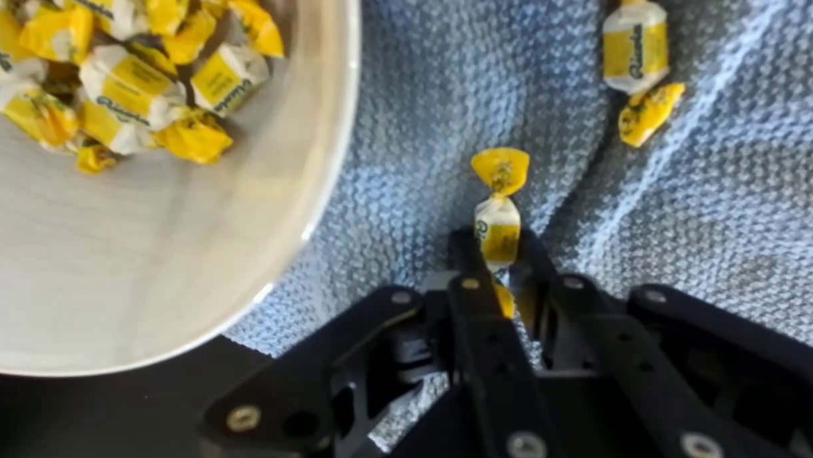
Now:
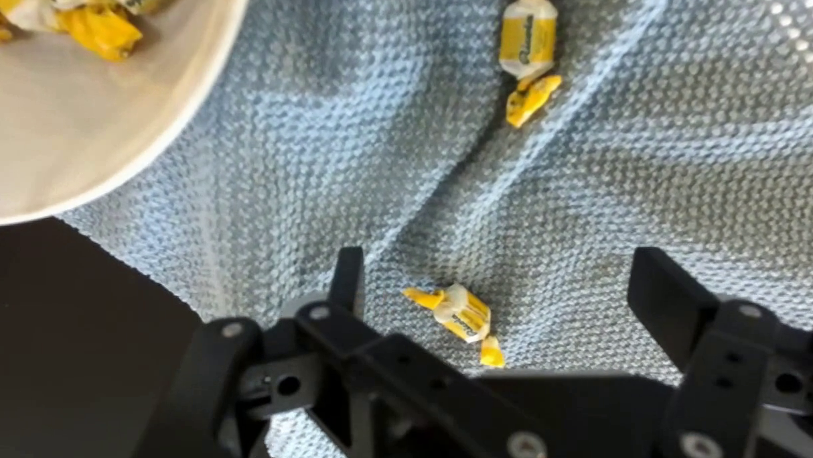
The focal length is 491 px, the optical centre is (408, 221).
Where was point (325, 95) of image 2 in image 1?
[422, 157]
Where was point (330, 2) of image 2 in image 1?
[412, 60]
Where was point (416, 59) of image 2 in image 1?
[509, 95]
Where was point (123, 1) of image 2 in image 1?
[211, 108]
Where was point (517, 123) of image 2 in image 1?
[636, 143]
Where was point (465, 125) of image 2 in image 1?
[573, 153]
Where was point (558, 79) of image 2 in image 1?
[680, 87]
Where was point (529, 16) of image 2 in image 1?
[636, 26]
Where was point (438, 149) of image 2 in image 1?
[545, 183]
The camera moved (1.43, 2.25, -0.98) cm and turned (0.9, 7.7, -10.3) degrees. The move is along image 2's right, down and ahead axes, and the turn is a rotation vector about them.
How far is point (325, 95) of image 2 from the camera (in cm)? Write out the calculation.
In image 1: (422, 157)
Lens distortion: small
Without the rotation = (422, 157) rotated by (-0.9, -7.7, 10.3) degrees = (367, 162)
Disparity in y = 162 - 95 = 67 px
Pixels from centre = 162 - 221 = -59 px
Depth = (focal length · move down - pixels from centre · move ahead) / disparity = (491 · 2.25 - (-59) · (-0.98)) / 67 = (1104.75 - 57.82) / 67 = 1046.93 / 67 = 15.6 cm
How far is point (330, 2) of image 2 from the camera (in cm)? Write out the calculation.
In image 1: (412, 60)
Lens distortion: small
Without the rotation = (412, 60) rotated by (-0.9, -7.7, 10.3) degrees = (374, 65)
Disparity in y = 65 - 2 = 63 px
Pixels from centre = 65 - 221 = -156 px
Depth = (focal length · move down - pixels from centre · move ahead) / disparity = (491 · 2.25 - (-156) · (-0.98)) / 63 = (1104.75 - 152.88) / 63 = 951.87 / 63 = 15.1 cm
